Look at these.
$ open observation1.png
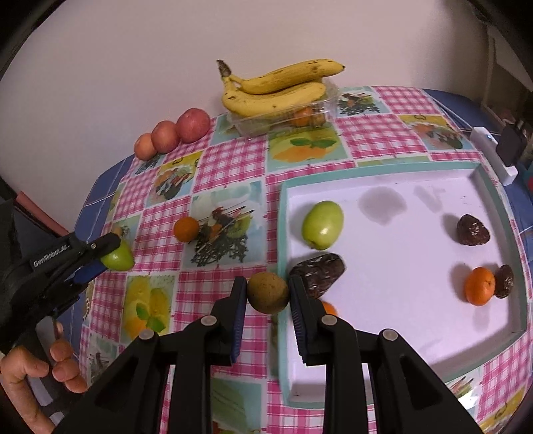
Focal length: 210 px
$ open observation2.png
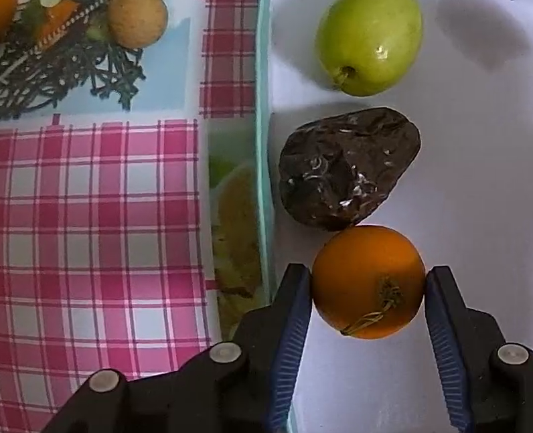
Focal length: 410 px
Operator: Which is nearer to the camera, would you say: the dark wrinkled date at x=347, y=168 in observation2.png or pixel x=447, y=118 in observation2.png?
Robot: The dark wrinkled date at x=347, y=168 in observation2.png.
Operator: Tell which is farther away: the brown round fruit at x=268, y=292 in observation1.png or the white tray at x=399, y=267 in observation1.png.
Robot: The white tray.
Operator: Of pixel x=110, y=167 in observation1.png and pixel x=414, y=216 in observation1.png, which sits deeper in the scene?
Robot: Pixel x=110, y=167 in observation1.png.
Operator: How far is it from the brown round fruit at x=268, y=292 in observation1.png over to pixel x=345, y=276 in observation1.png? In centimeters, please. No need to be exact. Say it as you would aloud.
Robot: Eleven centimetres.
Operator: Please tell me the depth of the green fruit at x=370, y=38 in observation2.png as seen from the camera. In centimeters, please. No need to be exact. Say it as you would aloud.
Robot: Thirteen centimetres.
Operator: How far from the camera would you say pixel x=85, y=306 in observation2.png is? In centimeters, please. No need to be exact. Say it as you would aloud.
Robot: Fourteen centimetres.
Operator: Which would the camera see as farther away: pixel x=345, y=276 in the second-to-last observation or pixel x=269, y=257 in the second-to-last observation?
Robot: Pixel x=269, y=257 in the second-to-last observation.
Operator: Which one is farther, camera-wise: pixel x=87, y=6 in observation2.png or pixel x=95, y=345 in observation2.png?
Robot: Pixel x=87, y=6 in observation2.png.
